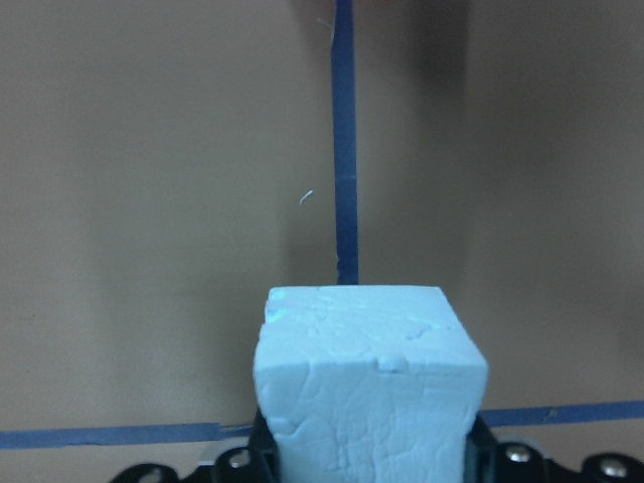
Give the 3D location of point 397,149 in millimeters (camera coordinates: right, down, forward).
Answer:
(35, -45, 224)

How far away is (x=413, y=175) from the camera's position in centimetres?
22.7

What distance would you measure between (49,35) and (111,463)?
0.699 ft

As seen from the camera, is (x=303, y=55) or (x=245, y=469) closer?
(x=245, y=469)

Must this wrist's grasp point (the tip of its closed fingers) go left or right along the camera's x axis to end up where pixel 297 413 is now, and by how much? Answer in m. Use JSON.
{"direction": "left", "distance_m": 0.020}

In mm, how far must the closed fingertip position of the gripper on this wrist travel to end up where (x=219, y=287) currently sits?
103

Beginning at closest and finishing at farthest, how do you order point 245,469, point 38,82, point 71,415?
point 245,469 → point 38,82 → point 71,415

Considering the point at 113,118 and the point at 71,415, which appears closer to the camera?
the point at 113,118

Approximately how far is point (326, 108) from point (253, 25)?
0.049 m

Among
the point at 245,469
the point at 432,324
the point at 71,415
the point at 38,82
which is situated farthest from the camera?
the point at 71,415

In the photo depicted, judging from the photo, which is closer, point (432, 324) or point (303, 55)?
point (432, 324)

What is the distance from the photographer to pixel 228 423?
0.805 feet

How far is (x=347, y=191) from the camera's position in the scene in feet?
0.744

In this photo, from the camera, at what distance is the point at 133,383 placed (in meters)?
0.239

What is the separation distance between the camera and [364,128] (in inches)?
8.72

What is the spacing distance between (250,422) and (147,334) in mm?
70

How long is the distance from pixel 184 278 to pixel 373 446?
0.449 feet

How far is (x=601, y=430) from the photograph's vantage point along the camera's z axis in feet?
0.845

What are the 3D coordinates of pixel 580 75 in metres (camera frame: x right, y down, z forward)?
(0.122, -0.080, 0.222)

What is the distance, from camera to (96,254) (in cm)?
22.6

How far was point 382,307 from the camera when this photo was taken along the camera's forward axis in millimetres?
148

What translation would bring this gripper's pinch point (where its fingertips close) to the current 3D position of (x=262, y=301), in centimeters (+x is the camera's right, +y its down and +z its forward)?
(-4.4, -2.8, 7.4)

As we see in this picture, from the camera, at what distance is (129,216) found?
0.224 m

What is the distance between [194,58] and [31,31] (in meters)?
0.072

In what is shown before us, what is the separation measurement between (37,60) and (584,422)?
33.0 cm

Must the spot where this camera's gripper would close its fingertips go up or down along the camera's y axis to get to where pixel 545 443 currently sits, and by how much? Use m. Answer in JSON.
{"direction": "down", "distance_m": 0.053}

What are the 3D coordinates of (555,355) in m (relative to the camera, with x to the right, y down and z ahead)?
(0.123, 0.060, 0.248)
